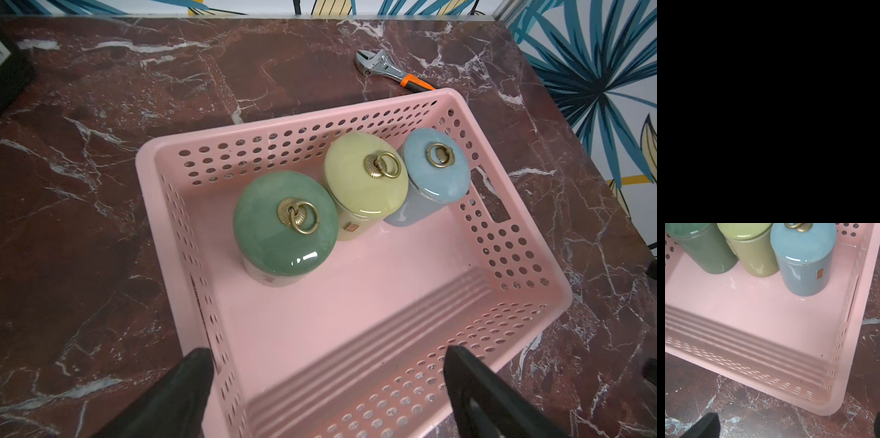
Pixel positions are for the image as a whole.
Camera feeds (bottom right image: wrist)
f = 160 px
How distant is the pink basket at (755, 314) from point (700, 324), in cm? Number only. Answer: 9.5
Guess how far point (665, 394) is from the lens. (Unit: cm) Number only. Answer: 27.9
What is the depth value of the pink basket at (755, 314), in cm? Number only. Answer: 27.5
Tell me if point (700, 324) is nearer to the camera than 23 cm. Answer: Nope
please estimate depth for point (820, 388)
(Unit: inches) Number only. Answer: 8.8
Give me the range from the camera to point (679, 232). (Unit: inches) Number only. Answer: 9.1
